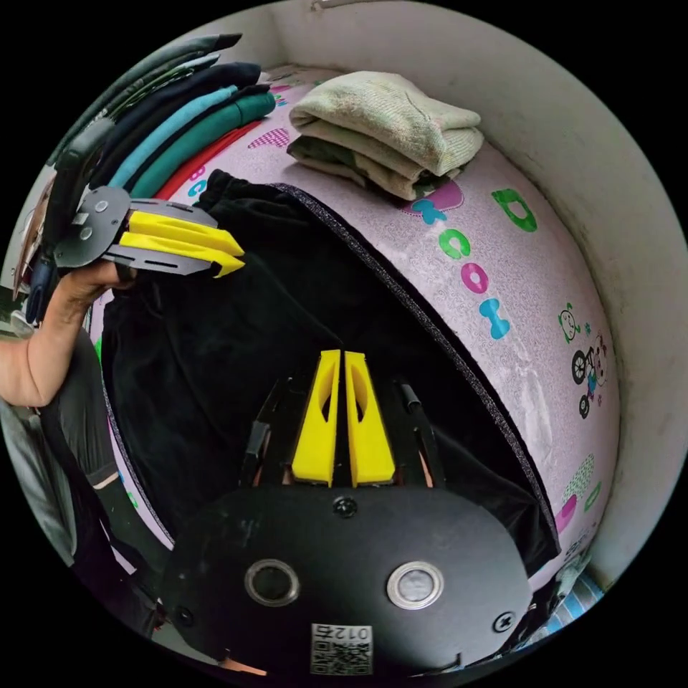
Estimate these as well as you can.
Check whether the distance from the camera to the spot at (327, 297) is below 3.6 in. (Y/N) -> N.
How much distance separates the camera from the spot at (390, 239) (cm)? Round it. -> 24 cm.
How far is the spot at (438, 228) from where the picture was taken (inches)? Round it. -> 9 in.
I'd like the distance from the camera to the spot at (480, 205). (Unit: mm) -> 237 mm.
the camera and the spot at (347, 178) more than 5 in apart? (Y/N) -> Y.
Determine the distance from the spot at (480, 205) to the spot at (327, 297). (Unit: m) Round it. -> 0.31 m.
